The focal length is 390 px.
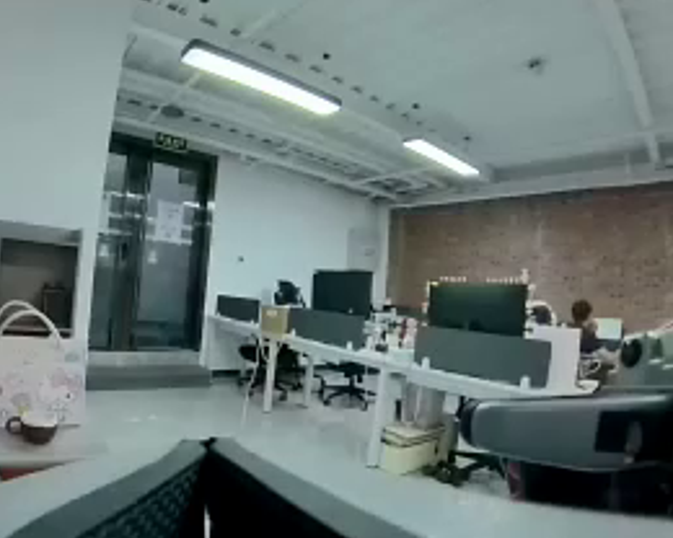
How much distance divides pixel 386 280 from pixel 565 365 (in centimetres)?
394.1

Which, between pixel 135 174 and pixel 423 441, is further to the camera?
pixel 135 174

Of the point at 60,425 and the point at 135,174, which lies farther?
the point at 135,174

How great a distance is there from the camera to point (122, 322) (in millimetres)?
3559

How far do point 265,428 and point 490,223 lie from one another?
3.82 meters

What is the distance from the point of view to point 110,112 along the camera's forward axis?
3.851ft

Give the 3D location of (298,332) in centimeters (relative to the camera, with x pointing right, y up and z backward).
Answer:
(-29.5, -52.2, -319.1)

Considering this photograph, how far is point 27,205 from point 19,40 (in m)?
0.61

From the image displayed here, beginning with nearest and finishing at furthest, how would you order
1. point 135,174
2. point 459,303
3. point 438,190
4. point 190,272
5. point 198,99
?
point 459,303 → point 198,99 → point 135,174 → point 190,272 → point 438,190

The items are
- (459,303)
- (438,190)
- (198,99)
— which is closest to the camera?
(459,303)

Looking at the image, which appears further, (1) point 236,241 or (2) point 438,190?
(2) point 438,190

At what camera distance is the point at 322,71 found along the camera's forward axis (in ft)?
9.58

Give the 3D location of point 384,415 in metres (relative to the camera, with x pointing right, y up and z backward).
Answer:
(0.346, -0.971, -2.617)

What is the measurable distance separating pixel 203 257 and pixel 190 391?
4.887ft

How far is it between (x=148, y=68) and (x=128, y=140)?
4.244 feet

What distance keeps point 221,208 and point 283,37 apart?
2.31 meters

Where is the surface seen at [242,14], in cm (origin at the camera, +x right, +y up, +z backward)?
(-51.3, 163.2, -215.3)

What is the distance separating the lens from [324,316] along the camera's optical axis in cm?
304.1

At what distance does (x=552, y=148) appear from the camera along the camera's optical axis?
4.26 m

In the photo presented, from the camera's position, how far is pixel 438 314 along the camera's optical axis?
8.161 feet

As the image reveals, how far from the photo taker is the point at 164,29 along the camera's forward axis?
1.98 meters

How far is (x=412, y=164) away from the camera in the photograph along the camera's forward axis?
4.96m

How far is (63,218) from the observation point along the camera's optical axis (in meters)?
1.06
